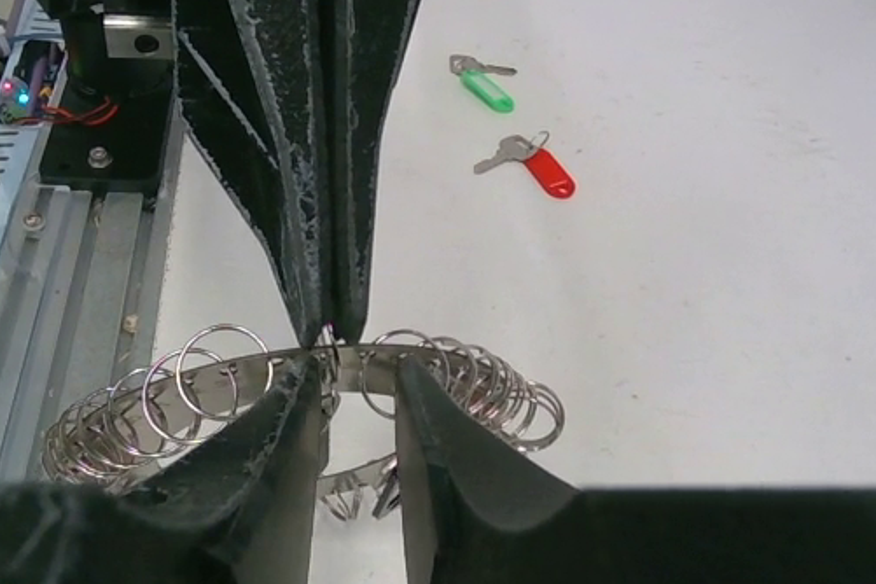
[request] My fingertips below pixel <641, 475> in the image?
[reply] no
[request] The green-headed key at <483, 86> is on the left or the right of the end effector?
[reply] right
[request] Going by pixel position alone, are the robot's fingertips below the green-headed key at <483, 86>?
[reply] yes
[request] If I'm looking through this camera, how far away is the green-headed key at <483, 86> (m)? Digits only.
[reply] 0.504
